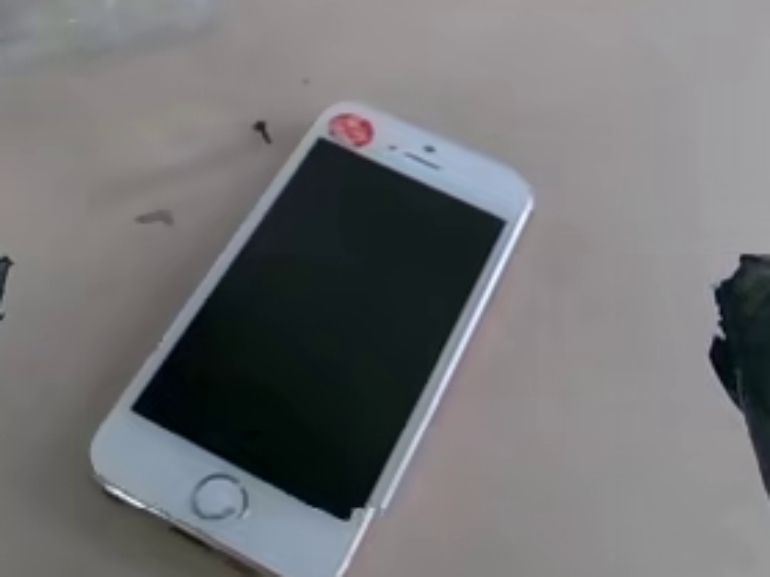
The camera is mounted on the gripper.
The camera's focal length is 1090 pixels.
Does the phone fit in 10 cm of space side to side? Reply YES or NO. -> YES.
How far away does the phone sit from the point where this was shot (cm)? -> It's 22.6 cm away.
